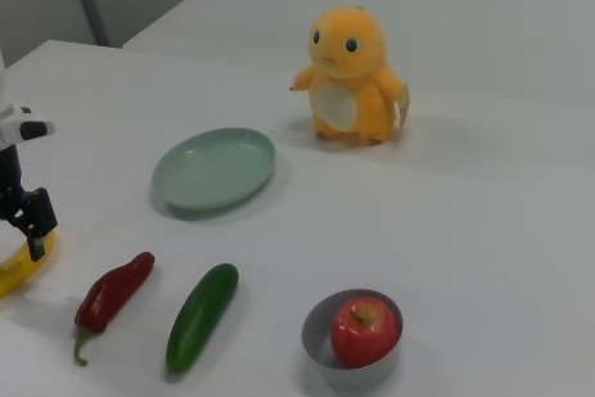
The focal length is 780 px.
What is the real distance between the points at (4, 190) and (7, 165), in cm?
3.9
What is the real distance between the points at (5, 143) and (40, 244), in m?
0.153
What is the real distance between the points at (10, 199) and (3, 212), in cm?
2.1
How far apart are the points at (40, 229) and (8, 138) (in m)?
0.130
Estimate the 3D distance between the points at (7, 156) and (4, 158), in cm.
0.5
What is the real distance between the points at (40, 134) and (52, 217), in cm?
11.7
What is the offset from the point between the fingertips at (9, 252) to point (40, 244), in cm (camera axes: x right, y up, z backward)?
5.3, 1.5, 2.6
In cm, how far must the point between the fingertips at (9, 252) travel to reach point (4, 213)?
8.0
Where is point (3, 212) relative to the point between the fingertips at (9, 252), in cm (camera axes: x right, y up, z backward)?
1.5, 6.1, 5.2
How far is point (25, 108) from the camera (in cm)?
101.6
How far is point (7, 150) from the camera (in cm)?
100.3
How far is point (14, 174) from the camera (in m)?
1.011
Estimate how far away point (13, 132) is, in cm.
98.2
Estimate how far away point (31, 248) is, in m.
1.043
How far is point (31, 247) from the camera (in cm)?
104.2
